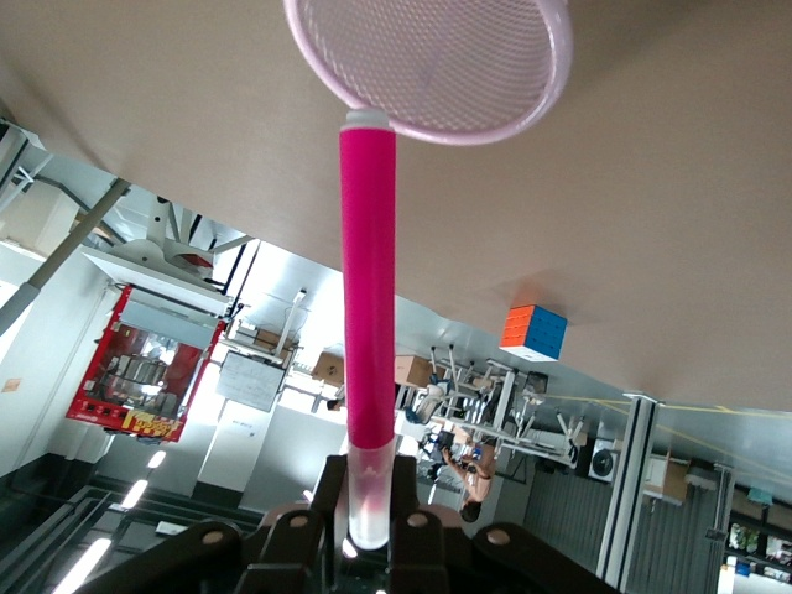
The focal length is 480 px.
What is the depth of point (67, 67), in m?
0.404
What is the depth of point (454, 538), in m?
0.117
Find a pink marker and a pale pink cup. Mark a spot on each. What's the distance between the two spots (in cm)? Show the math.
Pink marker: at (370, 285), depth ≈ 12.5 cm
Pale pink cup: at (434, 62), depth ≈ 18.4 cm
Offset across the image ≈ 9.1 cm
Depth offset = 18.4 - 12.5 = 5.9 cm
Total distance = sqrt(offset across the image^2 + depth offset^2) = sqrt(9.1^2 + 5.9^2) = 10.8 cm
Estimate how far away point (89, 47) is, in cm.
36.4
